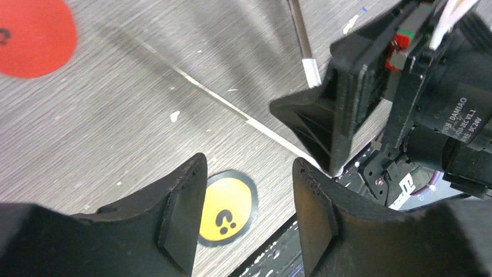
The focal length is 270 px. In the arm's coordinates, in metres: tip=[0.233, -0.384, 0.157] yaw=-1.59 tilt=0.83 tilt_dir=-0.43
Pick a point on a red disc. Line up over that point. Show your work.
Red disc: at (32, 23)
Going straight down, the gripper lands at: (195, 130)
Offset right in the picture ≈ -0.128 m
Offset up in the picture ≈ 0.094 m
Picture right, in the arm's axes = (cos(yaw), sin(yaw)) = (cos(-1.59), sin(-1.59)) = (-0.019, -1.000)
Picture up, in the arm's axes = (-sin(yaw), cos(yaw)) = (1.000, -0.019)
Move = offset right × picture right + offset up × picture up = -0.128 × (-0.019, -1.000) + 0.094 × (1.000, -0.019) = (0.096, 0.126) m
Goal = tip + move = (0.233, -0.384) + (0.096, 0.126) = (0.329, -0.258) m
Distance to move = √(0.096² + 0.126²) = 0.158 m
Lined up to begin with (within 0.02 m)? 0.158 ≥ 0.02, so no
